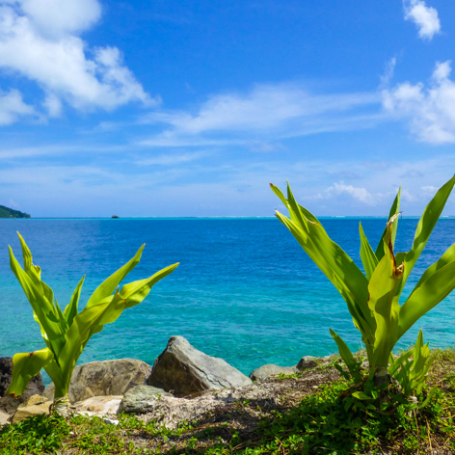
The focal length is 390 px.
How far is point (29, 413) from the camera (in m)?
3.463
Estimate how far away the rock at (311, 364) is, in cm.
585.9
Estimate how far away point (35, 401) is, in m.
4.715
